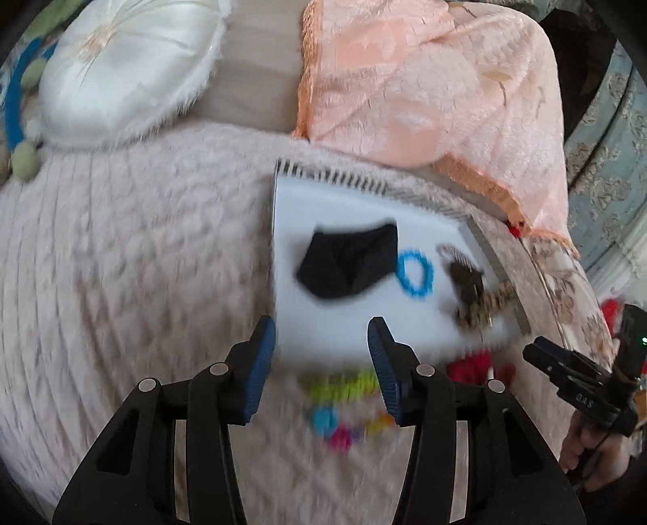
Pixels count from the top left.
Measured from the camera, the point at (335, 77) sits behind the point at (302, 213) by 53 mm.
Of the pair the point at (189, 367) and the point at (364, 220), the one farther out is the point at (364, 220).
Relative to the camera, the point at (239, 366) sits at a depth of 79 mm.
The point at (412, 359) sits 83 mm from the camera.
